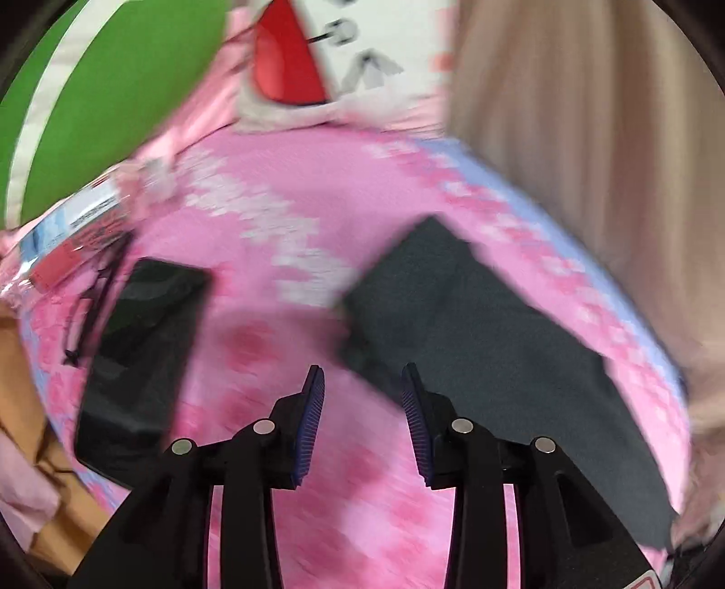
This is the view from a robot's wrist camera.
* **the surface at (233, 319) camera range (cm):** 18.0
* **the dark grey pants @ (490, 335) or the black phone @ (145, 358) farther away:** dark grey pants
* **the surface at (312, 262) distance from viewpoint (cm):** 22.3
